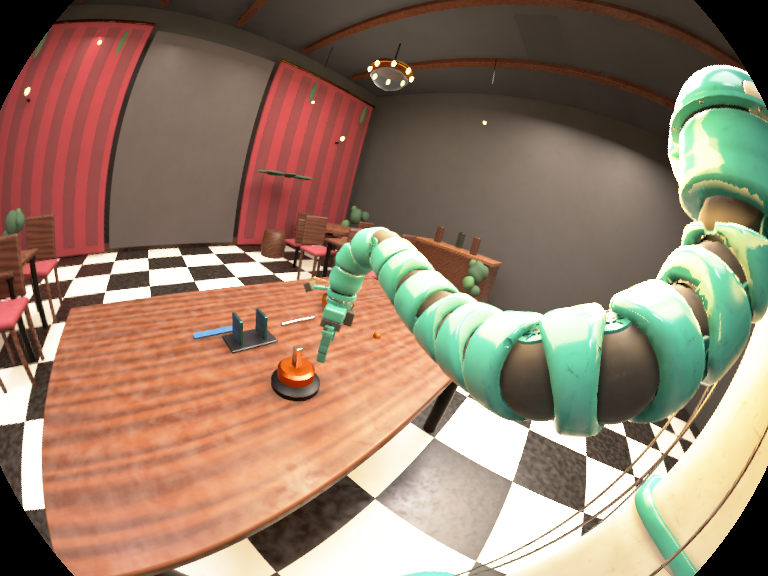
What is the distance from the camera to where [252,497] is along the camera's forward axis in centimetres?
30.2

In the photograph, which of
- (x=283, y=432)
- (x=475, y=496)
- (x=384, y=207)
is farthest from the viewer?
(x=384, y=207)

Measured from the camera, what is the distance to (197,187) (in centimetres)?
336.6

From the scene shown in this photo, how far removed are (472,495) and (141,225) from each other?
5300mm

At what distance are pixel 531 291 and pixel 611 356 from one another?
496.3 centimetres

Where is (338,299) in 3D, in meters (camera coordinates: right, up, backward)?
(-0.101, -0.026, -0.561)

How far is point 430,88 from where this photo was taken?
4.68 metres

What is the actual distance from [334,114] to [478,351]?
6211 mm

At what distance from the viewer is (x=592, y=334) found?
12.5cm

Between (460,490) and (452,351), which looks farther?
(460,490)

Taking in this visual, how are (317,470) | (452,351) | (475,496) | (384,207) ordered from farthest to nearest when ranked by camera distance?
1. (384,207)
2. (475,496)
3. (317,470)
4. (452,351)

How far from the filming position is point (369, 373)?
77.2 centimetres

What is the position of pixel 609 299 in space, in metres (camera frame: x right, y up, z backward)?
(4.085, -0.208, -3.346)

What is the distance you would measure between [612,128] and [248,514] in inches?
244.30

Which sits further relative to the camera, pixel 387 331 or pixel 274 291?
pixel 274 291

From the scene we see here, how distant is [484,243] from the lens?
15.700ft

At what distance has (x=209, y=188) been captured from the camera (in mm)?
3555

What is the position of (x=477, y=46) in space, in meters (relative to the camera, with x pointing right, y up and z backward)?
(1.531, 3.954, -2.632)

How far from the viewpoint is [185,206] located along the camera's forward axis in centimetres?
332.1

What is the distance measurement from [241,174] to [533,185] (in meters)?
5.52

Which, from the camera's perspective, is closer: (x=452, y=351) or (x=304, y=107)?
(x=452, y=351)

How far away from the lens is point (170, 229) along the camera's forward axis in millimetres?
3238

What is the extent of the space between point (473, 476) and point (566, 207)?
4.59 metres
